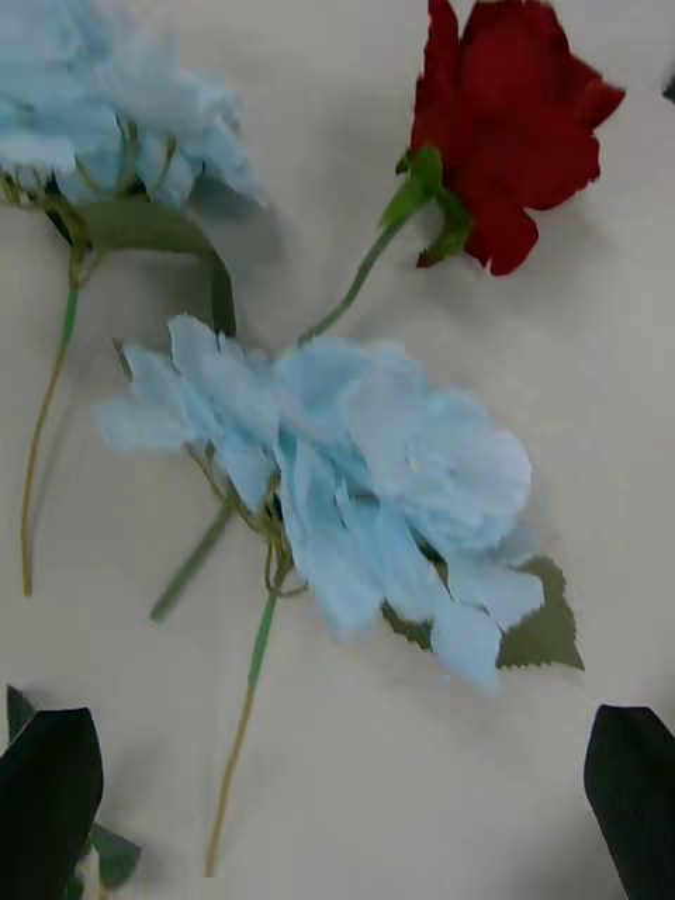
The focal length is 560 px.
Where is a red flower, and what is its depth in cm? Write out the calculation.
Location: (513, 128)
Opposite edges: (414, 123), (597, 149)
Size in pixels = sqrt((597 - 414)**2 + (149 - 123)**2) = 185 px
True size ~ 6.7 cm
Depth = focal length * true size / size in pixels = 560 * 6.7 / 185 = 20.3 cm
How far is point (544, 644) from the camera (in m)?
0.247
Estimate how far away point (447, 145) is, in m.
0.200
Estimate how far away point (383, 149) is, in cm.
26.4
